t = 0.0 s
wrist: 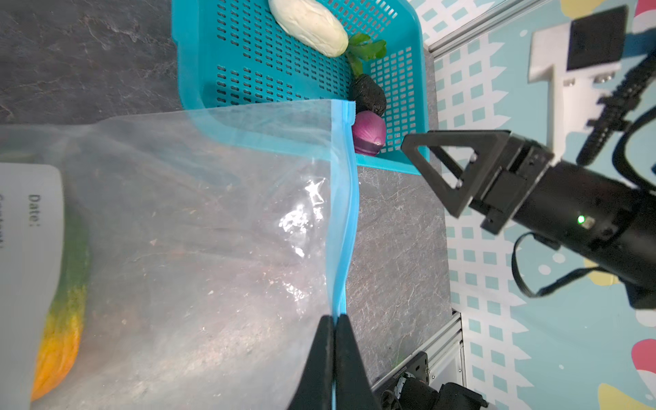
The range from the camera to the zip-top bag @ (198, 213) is 25.0 cm.
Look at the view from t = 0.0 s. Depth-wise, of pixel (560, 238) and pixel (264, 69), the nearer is pixel (560, 238).
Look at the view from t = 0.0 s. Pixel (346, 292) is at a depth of 39.3 cm.
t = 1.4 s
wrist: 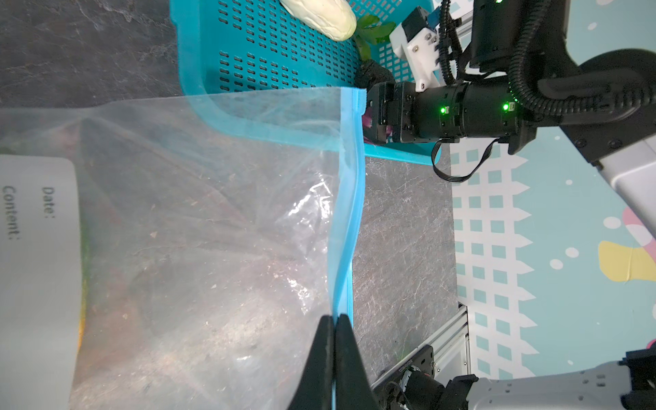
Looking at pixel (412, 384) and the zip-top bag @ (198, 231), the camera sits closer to the zip-top bag @ (198, 231).
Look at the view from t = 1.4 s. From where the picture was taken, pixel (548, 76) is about 19.7 cm away.
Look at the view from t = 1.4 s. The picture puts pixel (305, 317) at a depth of 31.6 cm.
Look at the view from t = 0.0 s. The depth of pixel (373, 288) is 42.7 cm.
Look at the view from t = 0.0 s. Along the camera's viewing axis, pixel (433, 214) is 59.9 cm out.
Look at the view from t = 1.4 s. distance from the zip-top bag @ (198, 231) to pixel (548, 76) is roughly 35.2 cm
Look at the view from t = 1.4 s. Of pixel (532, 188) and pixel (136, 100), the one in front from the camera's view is pixel (136, 100).
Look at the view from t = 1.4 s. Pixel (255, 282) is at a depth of 27.4 cm.
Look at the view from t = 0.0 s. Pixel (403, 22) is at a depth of 39.0 cm.
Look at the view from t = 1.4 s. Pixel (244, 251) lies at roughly 26.7 cm from the camera.
